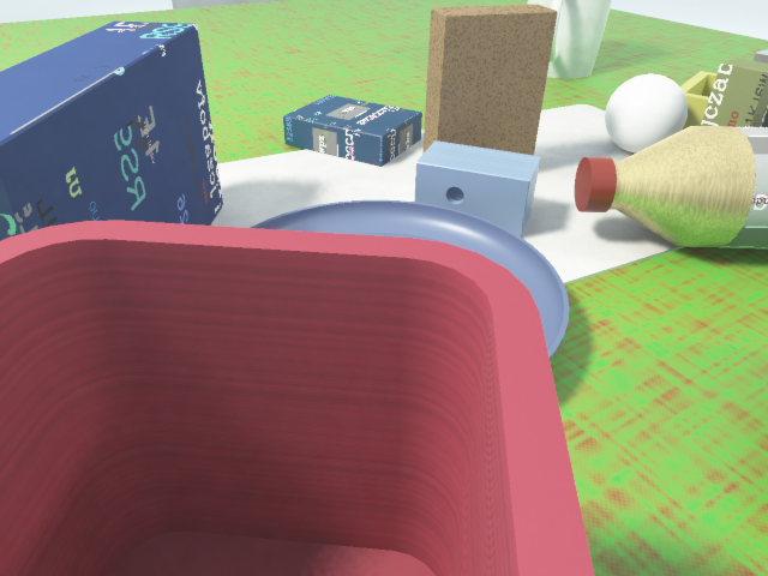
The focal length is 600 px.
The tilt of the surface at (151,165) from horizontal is 90°.
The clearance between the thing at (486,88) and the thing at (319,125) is 28 mm.
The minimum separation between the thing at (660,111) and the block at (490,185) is 120 mm.
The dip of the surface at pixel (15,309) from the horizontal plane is 90°.
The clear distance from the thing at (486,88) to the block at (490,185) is 13 mm.
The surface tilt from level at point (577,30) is 87°.
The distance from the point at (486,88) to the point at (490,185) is 80 mm.
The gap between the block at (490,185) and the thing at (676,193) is 22 mm.
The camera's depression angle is 34°.
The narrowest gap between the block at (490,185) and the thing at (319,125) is 54 mm.
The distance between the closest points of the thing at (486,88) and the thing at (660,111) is 74 mm.
